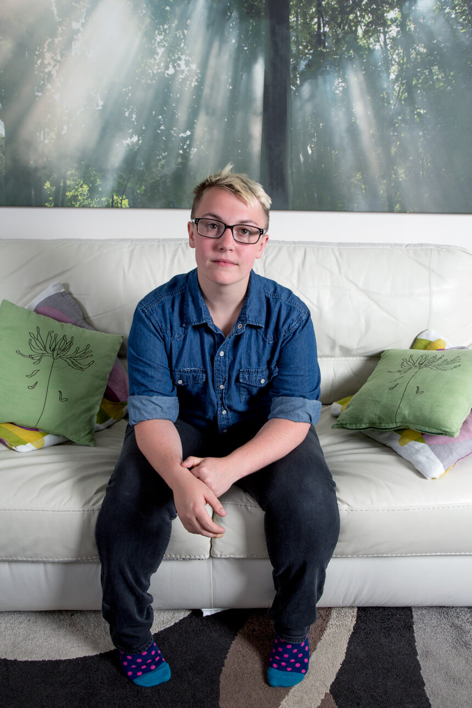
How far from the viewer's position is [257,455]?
1048mm

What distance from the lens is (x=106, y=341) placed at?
1496 mm

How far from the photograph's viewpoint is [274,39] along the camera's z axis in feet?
5.83

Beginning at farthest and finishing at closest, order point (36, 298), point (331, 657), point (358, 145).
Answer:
point (358, 145)
point (36, 298)
point (331, 657)

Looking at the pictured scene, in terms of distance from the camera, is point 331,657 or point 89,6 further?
point 89,6

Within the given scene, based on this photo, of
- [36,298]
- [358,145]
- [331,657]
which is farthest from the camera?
[358,145]

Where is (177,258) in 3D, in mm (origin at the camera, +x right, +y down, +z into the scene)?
(-201, -328, 1621)

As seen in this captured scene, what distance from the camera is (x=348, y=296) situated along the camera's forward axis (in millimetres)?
1622

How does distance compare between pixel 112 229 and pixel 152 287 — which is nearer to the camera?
pixel 152 287

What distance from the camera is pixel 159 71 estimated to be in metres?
1.79

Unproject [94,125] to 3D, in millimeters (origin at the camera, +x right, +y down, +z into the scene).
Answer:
(-545, -879, 1815)

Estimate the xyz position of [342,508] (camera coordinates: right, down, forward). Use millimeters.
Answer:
(243, 354, 1079)

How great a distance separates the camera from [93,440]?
1337mm

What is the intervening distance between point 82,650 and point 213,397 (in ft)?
2.19

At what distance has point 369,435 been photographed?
53.6 inches

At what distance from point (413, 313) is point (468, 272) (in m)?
0.25

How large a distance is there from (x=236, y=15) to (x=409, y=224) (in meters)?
1.04

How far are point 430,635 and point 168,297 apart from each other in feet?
3.47

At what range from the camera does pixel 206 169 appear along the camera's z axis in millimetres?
1884

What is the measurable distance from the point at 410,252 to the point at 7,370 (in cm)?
137

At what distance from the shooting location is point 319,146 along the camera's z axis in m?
1.86

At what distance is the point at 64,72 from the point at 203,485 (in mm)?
1651

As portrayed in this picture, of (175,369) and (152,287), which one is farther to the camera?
(152,287)
